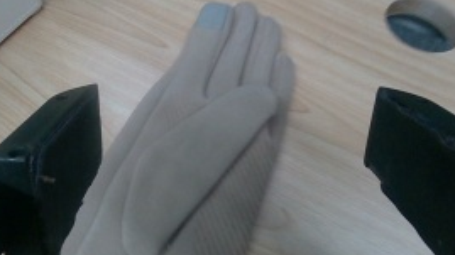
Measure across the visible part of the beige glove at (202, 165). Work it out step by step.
Real size ≈ 8.5 cm
Edge pixels: (118, 136), (264, 187)
Size in pixels = sqrt((264 - 118)^2 + (187 - 136)^2) = 155 px
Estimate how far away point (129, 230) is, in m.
0.18
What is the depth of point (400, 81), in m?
0.23
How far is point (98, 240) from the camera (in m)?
0.18
